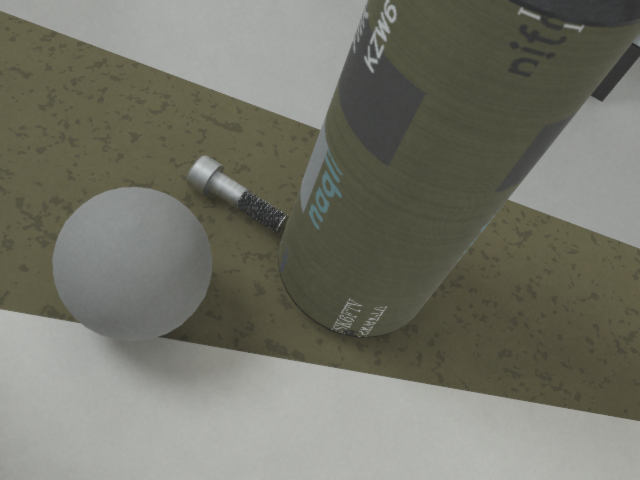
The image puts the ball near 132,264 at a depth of 6.5 in.
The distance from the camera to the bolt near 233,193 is 8.9 in.
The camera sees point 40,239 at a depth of 8.2 in.
